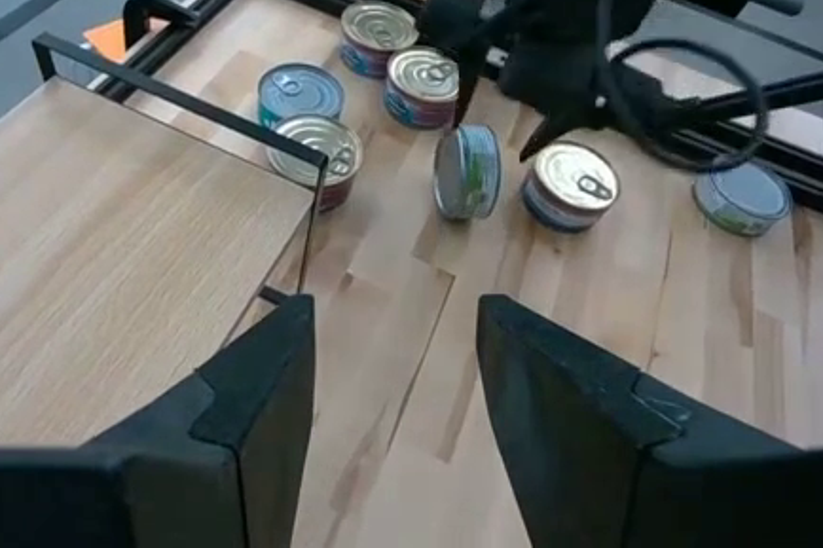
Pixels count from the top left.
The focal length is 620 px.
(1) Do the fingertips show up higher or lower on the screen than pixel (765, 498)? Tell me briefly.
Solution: In the image, the fingertips appear higher than pixel (765, 498).
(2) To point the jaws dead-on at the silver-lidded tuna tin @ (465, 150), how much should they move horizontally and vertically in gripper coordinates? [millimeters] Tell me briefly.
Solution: Move 92 mm to the right and 73 mm down.
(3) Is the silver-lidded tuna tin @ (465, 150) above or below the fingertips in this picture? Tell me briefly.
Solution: In the picture, the silver-lidded tuna tin @ (465, 150) is above the fingertips.
